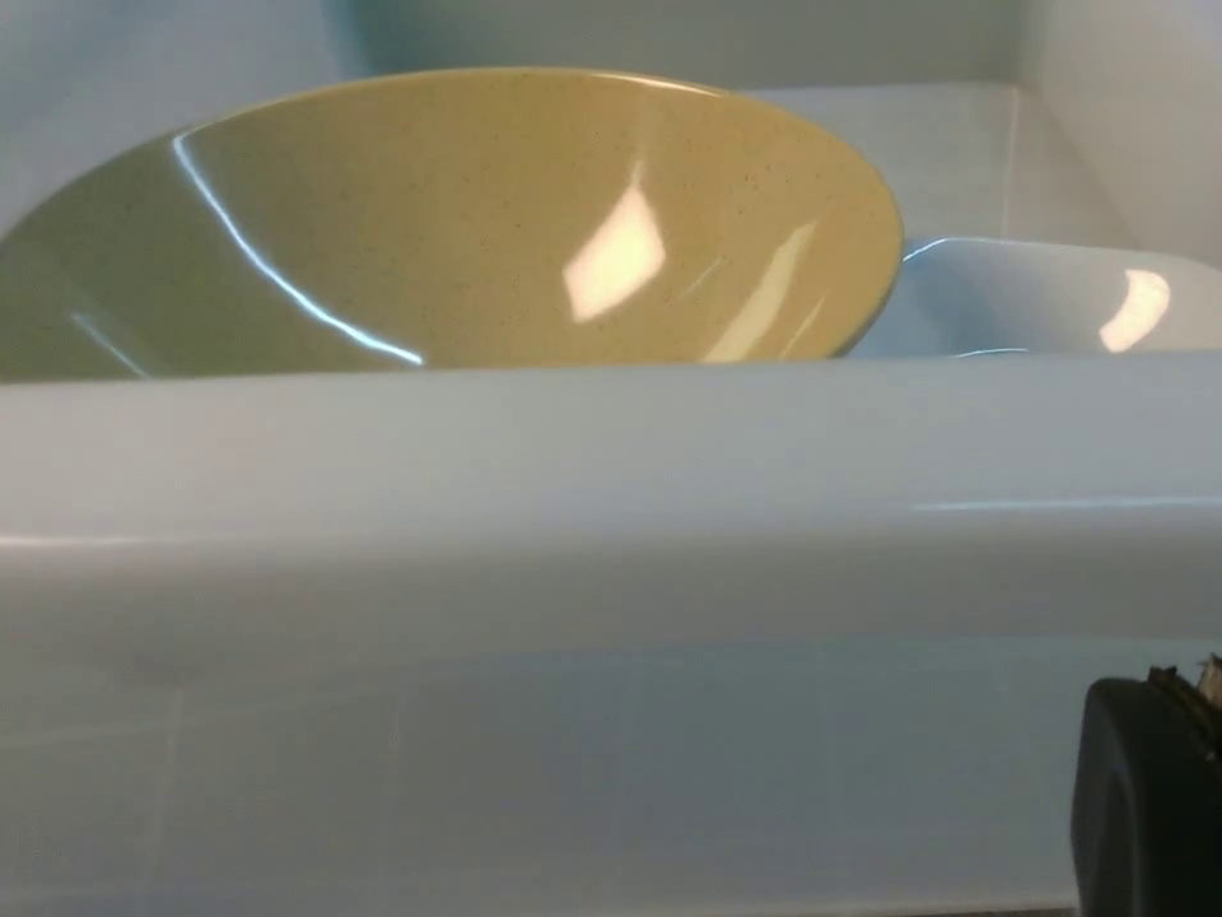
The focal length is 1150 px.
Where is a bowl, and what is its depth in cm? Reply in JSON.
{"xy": [439, 229], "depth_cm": 37.0}
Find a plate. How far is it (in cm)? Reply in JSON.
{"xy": [1076, 299], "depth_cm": 37.5}
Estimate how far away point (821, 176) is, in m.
0.335
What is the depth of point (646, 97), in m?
0.375
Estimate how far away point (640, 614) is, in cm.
12.9
